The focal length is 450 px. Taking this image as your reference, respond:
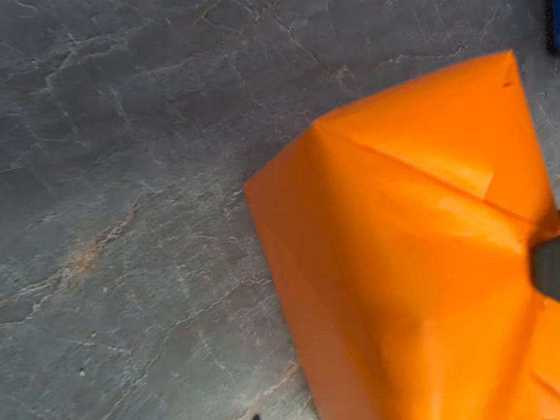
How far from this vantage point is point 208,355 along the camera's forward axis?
238 millimetres

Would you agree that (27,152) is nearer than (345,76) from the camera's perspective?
Yes

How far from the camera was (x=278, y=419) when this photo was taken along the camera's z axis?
244mm

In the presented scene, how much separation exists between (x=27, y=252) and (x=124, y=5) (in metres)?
0.115

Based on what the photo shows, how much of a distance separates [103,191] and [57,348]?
0.217 feet

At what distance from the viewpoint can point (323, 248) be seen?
0.145 meters

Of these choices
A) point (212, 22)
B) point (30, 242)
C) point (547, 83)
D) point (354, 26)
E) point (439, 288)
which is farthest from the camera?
point (547, 83)

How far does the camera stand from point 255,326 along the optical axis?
0.244m

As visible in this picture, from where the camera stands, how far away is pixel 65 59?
23.3 cm

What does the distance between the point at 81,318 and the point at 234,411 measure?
0.266ft

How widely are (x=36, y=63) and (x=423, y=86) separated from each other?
0.180 meters

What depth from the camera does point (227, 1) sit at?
252mm

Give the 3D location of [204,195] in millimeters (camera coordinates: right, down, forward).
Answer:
(-35, -7, 242)

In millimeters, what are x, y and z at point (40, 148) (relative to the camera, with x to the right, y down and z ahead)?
(-100, -26, 228)

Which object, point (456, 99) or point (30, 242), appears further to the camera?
point (30, 242)

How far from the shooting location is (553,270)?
12.8 centimetres

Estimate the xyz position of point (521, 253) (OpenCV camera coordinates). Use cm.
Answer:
(7.7, 1.3, 13.0)

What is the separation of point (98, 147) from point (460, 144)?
17.1cm

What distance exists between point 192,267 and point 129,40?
0.107 meters

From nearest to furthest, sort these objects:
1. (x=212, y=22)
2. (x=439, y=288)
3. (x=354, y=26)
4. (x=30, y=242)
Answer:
(x=439, y=288) < (x=30, y=242) < (x=212, y=22) < (x=354, y=26)

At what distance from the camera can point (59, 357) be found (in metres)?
0.224

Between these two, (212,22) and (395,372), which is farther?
(212,22)

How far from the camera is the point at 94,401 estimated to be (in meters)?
0.226
